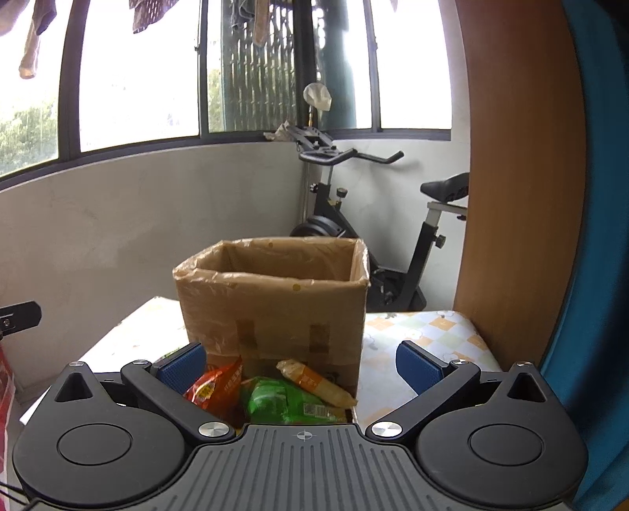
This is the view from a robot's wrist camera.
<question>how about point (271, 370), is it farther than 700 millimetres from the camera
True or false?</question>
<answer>false</answer>
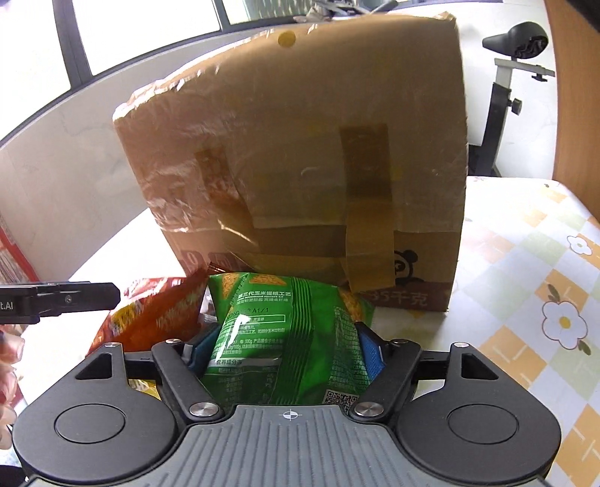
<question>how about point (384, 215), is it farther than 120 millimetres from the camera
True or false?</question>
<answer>true</answer>
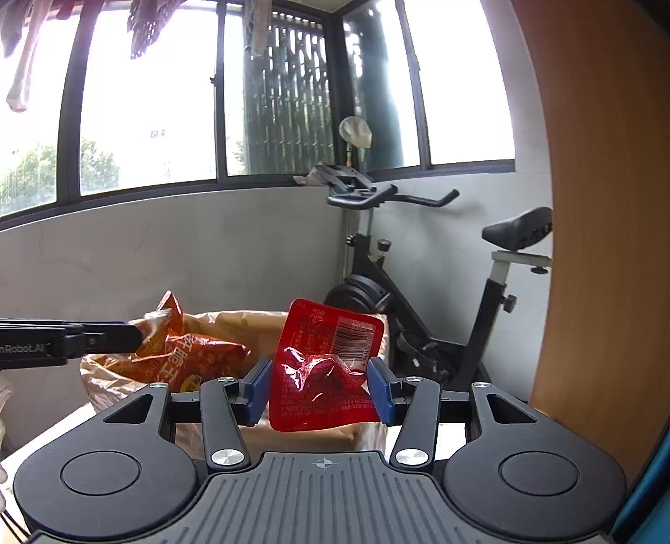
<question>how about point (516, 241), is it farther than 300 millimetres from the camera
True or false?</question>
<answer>true</answer>
